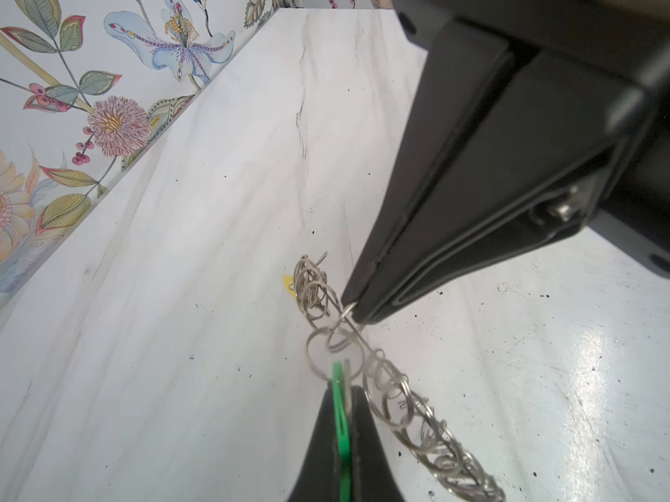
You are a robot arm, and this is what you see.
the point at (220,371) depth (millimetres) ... 269
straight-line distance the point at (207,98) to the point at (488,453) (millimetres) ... 584
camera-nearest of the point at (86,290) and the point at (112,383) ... point at (112,383)
